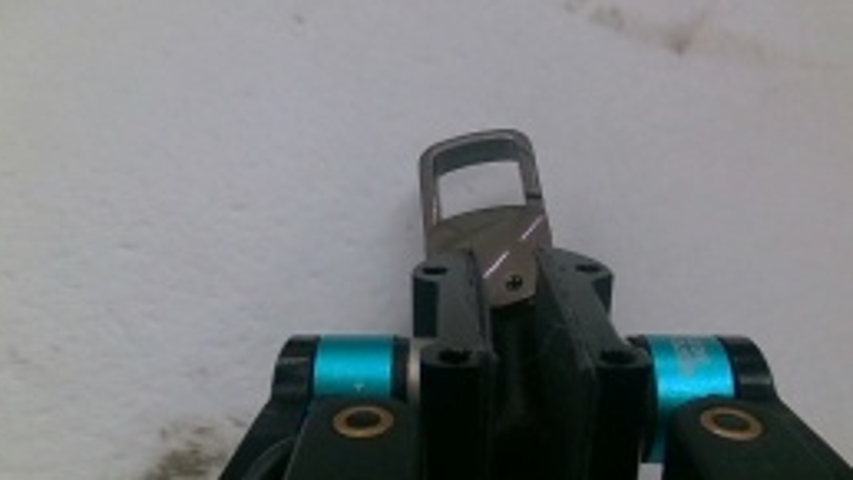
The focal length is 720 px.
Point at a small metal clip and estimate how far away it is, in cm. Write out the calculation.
Pixel: (504, 230)
Opposite edges: (427, 232), (544, 208)
Size in pixels = √((544 − 427)² + (232 − 208)²) = 119 px
True size ≈ 2.1 cm
Depth = focal length × true size / size in pixels = 720 × 2.1 / 119 = 12.7 cm
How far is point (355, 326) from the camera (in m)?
0.135
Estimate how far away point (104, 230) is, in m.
0.147
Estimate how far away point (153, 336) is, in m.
0.136
